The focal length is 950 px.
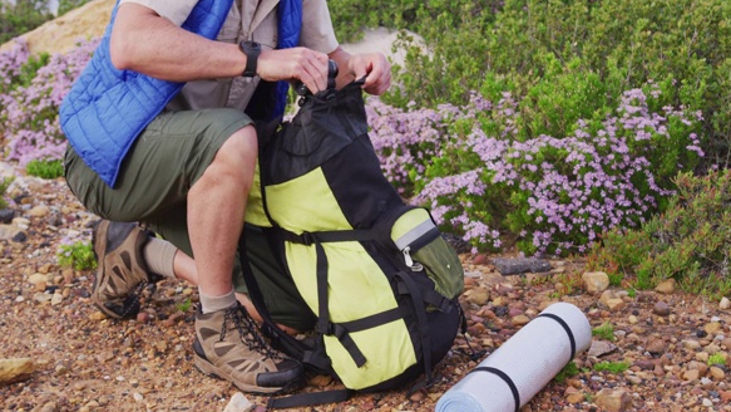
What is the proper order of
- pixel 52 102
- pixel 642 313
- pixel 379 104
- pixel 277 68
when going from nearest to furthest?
pixel 277 68, pixel 642 313, pixel 379 104, pixel 52 102

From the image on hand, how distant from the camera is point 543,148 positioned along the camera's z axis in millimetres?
4639

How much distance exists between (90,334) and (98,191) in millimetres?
803

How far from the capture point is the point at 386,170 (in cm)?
558

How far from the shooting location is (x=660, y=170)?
4.72m

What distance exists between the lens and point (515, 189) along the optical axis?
479 cm

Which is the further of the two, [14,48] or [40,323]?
[14,48]

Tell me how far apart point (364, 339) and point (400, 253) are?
0.34 meters

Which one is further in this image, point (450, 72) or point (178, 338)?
point (450, 72)

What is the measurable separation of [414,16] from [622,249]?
3.91 metres

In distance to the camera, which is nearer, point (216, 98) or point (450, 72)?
point (216, 98)

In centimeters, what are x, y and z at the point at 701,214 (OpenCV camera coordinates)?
(154, 4, 437)

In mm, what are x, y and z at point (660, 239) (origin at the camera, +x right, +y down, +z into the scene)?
(1388, 156, 4486)

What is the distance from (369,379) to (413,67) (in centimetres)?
326

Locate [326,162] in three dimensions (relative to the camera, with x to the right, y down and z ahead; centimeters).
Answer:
(-14, -16, 346)

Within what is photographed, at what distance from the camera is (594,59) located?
5622mm

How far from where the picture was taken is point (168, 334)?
14.0ft

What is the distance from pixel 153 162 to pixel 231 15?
2.14ft

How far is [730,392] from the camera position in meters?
3.37

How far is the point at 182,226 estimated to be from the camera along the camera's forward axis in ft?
13.2

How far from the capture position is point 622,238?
14.6 feet

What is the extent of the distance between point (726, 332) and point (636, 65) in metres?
1.97

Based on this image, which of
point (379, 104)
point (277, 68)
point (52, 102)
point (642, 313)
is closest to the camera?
point (277, 68)
